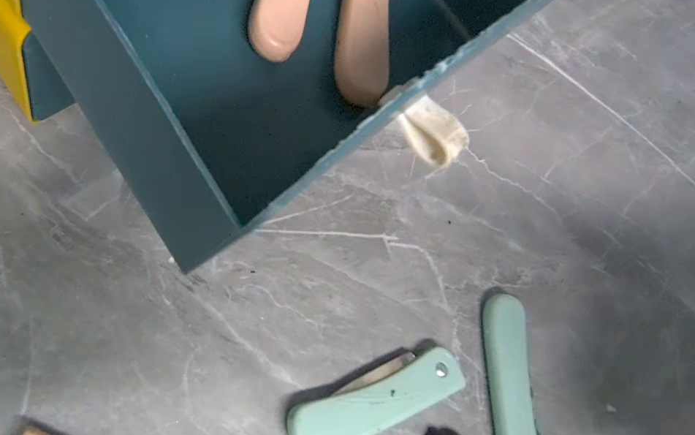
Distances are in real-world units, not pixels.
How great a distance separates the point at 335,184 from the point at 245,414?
0.416ft

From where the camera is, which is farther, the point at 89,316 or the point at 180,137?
the point at 89,316

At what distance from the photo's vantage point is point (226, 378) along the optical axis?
230mm

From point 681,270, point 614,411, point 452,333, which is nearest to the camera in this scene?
point 452,333

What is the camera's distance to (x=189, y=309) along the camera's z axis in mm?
230

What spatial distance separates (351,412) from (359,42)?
0.524 feet

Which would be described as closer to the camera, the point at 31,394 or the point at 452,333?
the point at 31,394

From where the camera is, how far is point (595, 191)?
0.396 metres

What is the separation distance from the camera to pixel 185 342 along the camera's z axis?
22.5 centimetres

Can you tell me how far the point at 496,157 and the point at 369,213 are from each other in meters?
0.109

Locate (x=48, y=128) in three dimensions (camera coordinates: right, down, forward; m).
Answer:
(-0.149, -0.042, 0.216)

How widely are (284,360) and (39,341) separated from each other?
0.116 m

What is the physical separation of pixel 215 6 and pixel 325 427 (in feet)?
0.603

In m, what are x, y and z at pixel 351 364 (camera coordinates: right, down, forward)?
(-0.001, 0.069, 0.266)

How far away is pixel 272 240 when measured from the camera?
0.263 meters

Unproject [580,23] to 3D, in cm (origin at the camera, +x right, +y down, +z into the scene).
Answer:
(17.6, -14.7, 45.7)

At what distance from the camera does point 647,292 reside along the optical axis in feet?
1.263

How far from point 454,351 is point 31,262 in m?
0.224

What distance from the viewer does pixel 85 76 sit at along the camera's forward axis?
13.2cm

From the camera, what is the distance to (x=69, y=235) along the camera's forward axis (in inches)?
8.21

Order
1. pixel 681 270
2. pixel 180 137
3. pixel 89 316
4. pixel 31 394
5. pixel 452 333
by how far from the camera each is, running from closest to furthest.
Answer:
pixel 180 137
pixel 31 394
pixel 89 316
pixel 452 333
pixel 681 270

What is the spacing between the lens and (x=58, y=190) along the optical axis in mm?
211
